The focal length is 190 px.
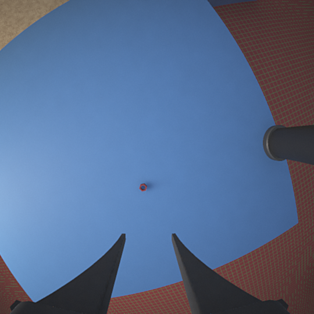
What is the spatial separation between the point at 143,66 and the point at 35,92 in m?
0.305

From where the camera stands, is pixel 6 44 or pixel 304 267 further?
pixel 304 267

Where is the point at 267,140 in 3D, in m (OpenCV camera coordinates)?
(0.263, -0.039, 0.391)

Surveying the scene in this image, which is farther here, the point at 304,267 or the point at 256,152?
the point at 304,267

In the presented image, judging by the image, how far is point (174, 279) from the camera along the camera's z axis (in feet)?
1.460

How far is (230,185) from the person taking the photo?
0.421 meters

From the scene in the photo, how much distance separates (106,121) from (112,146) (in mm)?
60

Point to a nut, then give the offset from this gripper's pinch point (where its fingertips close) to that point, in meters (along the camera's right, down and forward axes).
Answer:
(143,189), offset (-0.024, 0.010, 0.277)

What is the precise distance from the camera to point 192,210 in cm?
42.8

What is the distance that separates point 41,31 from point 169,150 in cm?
53.0

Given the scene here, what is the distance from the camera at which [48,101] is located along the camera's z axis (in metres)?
0.417

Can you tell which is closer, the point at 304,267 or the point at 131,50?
the point at 131,50

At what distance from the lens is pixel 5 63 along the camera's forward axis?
0.410m

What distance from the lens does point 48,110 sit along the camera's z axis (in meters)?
0.418

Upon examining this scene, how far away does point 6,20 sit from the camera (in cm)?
31.5

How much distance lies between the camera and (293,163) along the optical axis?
117.8 cm

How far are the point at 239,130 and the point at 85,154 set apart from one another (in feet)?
1.214

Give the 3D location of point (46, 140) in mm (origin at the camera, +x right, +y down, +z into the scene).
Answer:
(-285, -45, 424)
